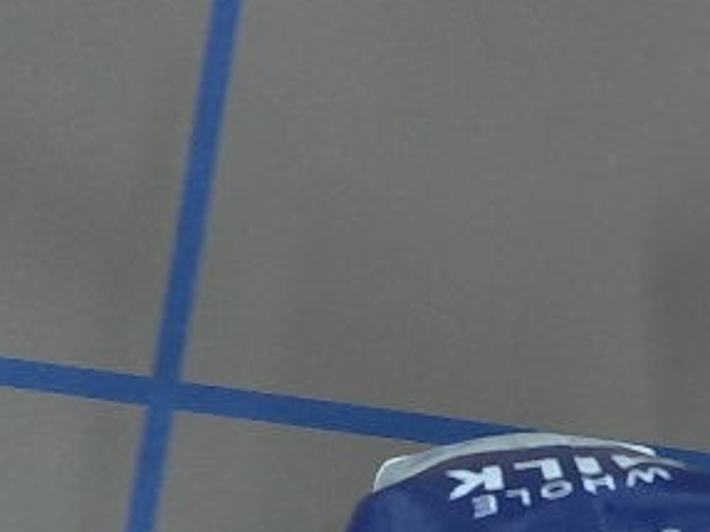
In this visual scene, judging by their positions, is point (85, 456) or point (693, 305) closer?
point (693, 305)

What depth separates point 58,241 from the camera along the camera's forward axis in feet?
1.383

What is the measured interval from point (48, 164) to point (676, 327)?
22.9 cm

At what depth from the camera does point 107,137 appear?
0.419 meters

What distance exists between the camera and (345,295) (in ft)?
1.345

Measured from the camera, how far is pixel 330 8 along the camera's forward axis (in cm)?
40.9

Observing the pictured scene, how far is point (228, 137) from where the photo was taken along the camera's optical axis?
1.359 ft

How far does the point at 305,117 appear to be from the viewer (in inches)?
16.17

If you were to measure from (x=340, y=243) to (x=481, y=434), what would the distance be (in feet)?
0.274

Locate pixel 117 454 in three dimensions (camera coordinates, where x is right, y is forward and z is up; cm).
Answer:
(-8.2, 42.0, -6.6)

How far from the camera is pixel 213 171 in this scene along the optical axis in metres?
0.415

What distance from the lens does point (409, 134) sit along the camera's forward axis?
0.406 meters

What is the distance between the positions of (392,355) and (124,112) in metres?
0.127

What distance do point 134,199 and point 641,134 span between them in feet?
0.591

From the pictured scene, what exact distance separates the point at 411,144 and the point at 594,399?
111 mm

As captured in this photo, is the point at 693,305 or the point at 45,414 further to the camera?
the point at 45,414

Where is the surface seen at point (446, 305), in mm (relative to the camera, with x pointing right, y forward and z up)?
(32, 406, -14)

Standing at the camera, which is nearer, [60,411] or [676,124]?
[676,124]

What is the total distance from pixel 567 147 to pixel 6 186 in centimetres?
19.8

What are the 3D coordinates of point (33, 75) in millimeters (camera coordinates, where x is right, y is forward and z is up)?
(-112, 422, 67)

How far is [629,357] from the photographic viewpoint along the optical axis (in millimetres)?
398
